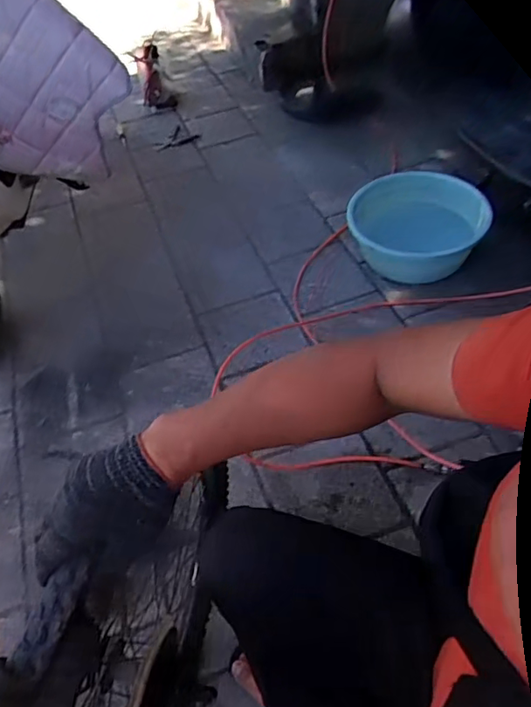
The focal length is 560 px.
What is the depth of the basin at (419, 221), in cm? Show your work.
Opposite edges: (345, 220), (492, 220)
True span ≈ 41.6 cm
Span in pixels = 492 - 345 = 147 px
Depth = focal length * true span / span in pixels = 560 * 41.6 / 147 = 158.5 cm
